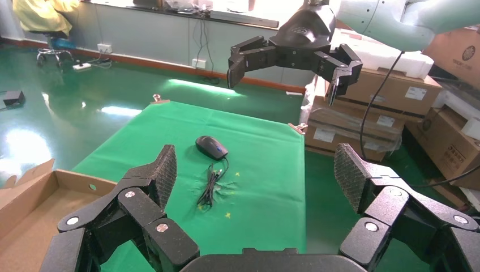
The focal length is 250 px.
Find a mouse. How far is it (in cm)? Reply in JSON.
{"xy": [211, 147], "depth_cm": 71.3}
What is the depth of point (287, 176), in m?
0.67
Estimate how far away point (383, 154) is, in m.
1.86
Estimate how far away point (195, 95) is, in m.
2.77
